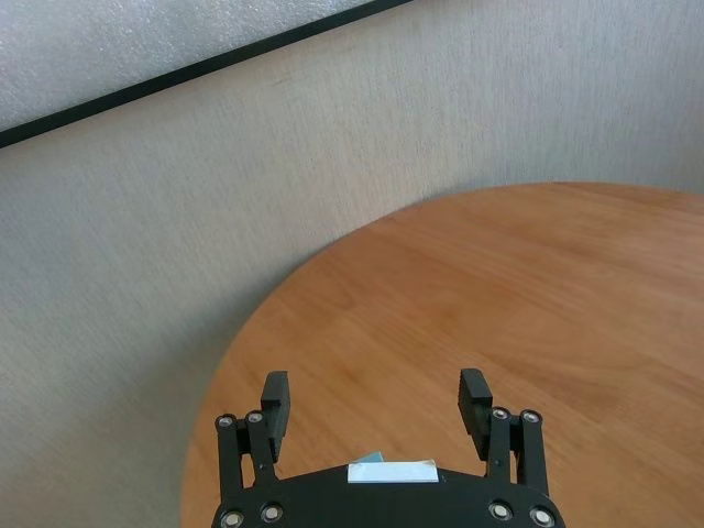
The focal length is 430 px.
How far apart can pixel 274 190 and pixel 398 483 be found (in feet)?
1.396

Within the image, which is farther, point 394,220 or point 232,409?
point 394,220

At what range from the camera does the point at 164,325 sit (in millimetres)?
522

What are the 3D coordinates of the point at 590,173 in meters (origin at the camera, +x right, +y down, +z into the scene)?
(0.402, -0.158, 0.709)

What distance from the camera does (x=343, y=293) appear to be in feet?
1.562

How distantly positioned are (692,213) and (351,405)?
394 mm

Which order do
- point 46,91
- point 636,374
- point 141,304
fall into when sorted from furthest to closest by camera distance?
1. point 141,304
2. point 46,91
3. point 636,374

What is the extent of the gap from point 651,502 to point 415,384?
16.9cm

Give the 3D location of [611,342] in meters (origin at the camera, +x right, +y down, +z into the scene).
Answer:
(0.214, 0.060, 0.346)

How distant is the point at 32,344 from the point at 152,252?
0.540ft

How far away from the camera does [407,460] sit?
31.4 centimetres

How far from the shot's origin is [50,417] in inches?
20.42

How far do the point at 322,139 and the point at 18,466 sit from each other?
1.808 feet

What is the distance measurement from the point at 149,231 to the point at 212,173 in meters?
0.093

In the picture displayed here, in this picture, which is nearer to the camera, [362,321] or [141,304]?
[362,321]

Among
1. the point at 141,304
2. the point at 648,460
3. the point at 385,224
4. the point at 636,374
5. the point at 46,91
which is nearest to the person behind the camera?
the point at 648,460

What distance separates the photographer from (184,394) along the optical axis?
586 millimetres

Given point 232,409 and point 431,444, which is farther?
point 232,409

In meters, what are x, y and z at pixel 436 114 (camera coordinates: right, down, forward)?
(0.111, -0.191, 0.535)

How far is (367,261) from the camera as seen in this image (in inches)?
20.08

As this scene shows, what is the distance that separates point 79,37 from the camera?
339 millimetres

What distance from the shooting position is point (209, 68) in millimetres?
381

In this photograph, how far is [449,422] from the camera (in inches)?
12.93
